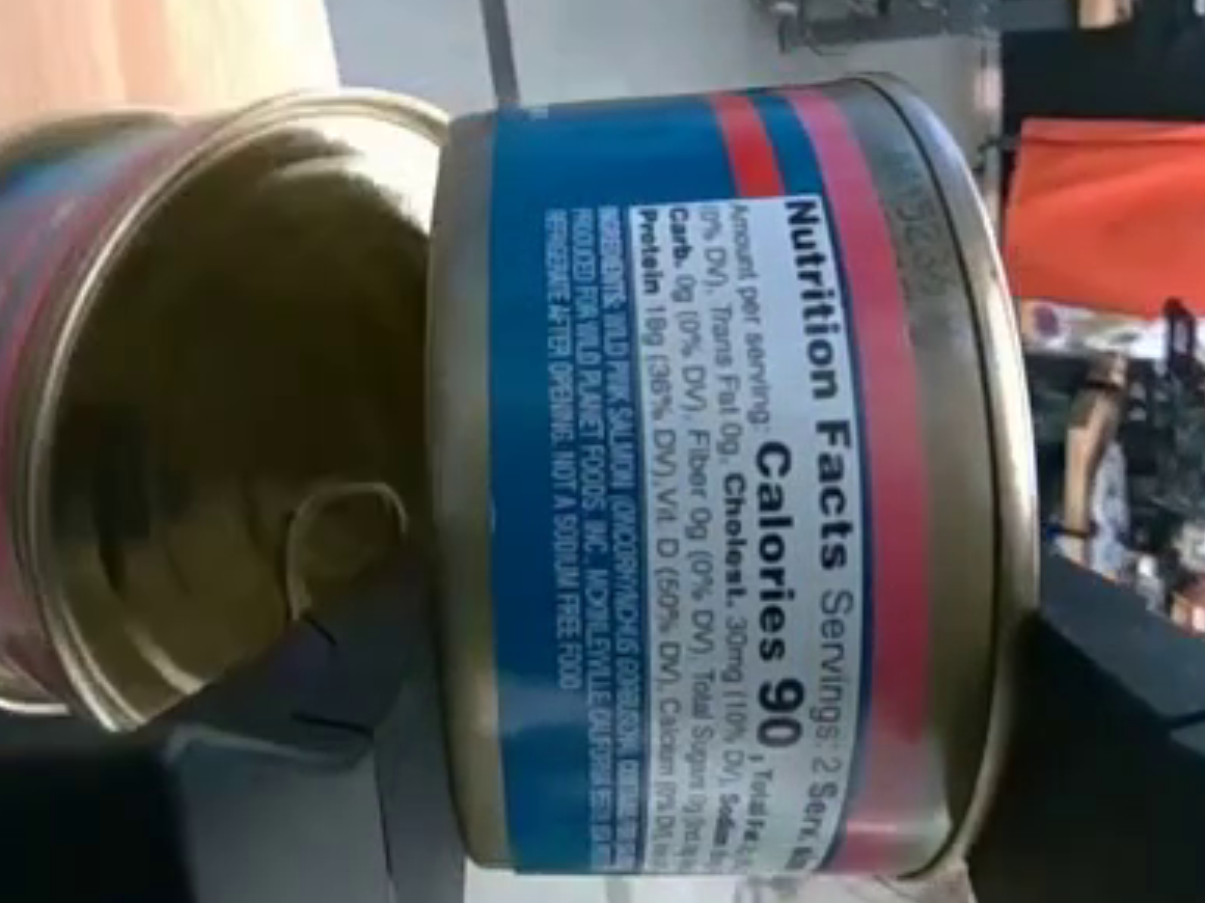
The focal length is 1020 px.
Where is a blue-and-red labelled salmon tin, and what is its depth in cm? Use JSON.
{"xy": [733, 456], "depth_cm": 7.3}
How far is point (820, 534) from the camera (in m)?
0.07
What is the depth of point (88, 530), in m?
0.10
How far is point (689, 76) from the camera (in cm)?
242.7
